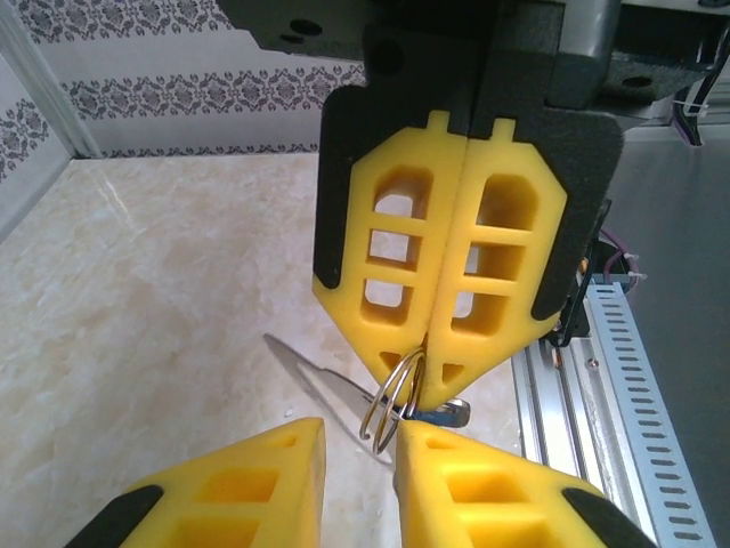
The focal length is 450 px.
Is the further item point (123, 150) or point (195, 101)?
point (123, 150)

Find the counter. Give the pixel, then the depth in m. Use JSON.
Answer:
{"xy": [137, 296], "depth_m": 0.558}

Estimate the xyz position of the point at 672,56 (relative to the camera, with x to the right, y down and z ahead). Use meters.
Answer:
(0.065, -0.045, 0.091)

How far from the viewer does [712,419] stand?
0.390 m

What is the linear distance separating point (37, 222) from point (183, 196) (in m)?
0.228

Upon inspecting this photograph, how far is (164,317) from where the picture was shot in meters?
0.529

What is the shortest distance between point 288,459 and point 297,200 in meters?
0.600

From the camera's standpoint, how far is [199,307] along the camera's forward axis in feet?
1.755

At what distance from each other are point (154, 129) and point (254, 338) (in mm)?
530

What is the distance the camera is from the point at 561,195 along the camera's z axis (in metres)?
0.083

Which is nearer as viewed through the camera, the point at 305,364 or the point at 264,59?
the point at 305,364

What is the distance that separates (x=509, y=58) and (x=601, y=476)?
400mm

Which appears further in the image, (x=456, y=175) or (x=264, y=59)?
(x=264, y=59)

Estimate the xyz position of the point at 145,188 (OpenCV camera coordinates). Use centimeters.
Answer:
(-33.7, -14.1, 71.1)

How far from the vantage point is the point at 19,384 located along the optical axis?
1.599 ft

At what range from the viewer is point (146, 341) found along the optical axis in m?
0.510

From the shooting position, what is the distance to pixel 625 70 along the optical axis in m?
0.095

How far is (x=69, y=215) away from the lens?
68.4 centimetres

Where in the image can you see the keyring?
(413,381)
